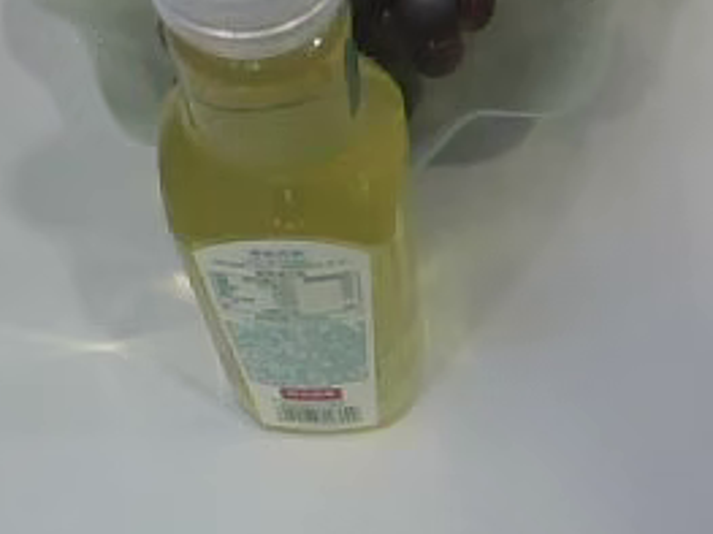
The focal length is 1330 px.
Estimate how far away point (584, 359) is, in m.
0.45
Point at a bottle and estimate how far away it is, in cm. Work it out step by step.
Position in the image: (280, 139)
Edge pixels: (161, 150), (404, 130)
Size in the image = √((404 - 161)² + (150 - 130)²) = 244 px
Actual size ≈ 5.9 cm
Depth = focal length × actual size / size in the image = 1330 × 5.9 / 244 = 32.2 cm
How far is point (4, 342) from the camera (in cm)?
44.7
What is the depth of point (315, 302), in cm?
34.7
